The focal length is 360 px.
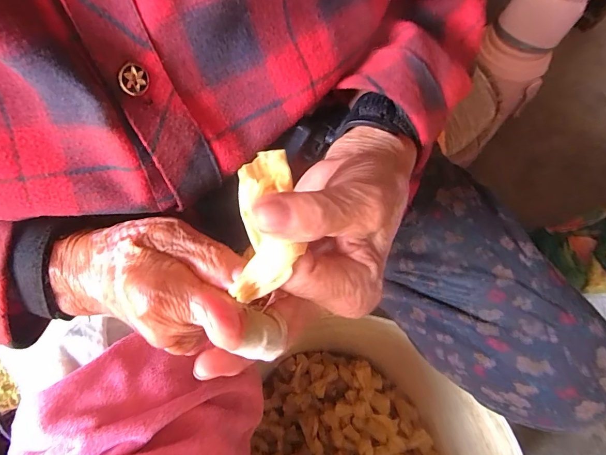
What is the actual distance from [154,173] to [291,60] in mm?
100

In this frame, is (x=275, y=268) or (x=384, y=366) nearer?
(x=275, y=268)

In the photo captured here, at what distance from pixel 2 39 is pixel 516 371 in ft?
1.250

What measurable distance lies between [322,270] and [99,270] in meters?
0.114

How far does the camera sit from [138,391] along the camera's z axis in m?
0.243

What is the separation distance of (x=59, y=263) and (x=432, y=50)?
0.838 feet

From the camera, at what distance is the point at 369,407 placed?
520 mm

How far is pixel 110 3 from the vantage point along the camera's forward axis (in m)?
0.155

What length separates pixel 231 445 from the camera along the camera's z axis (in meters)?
0.257

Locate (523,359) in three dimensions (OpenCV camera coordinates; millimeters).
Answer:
(167, 101, 300)

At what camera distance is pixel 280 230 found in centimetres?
14.3

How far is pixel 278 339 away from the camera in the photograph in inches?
6.29

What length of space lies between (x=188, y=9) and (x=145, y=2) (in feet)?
0.062

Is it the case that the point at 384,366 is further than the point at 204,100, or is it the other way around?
the point at 384,366

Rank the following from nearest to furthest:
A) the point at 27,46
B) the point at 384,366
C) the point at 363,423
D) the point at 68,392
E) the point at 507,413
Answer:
the point at 27,46, the point at 68,392, the point at 507,413, the point at 363,423, the point at 384,366

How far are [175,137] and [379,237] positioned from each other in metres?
0.118

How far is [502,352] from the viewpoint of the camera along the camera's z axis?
0.305m

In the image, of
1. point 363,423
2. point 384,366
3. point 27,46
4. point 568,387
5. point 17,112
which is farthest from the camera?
point 384,366

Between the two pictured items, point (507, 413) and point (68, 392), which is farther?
point (507, 413)

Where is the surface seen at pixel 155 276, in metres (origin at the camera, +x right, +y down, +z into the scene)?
(-0.066, 0.022, 0.155)

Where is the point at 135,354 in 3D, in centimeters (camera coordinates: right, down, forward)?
(-12.5, 9.4, 25.5)

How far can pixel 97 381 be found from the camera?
237 millimetres

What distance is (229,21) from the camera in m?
0.177
